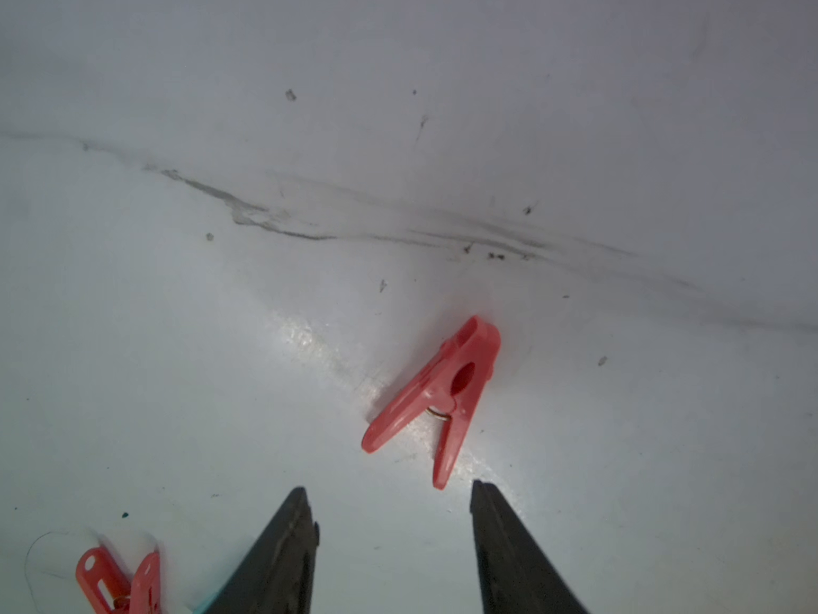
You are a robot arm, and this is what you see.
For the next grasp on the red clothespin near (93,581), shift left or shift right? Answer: left
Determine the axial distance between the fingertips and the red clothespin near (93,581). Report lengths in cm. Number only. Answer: 2.2
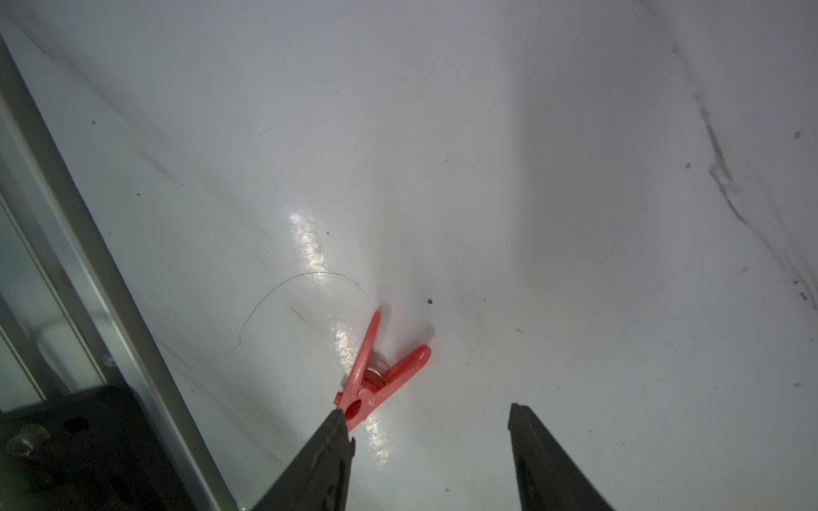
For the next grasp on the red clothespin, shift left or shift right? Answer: left
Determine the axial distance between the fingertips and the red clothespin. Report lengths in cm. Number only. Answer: 2.5
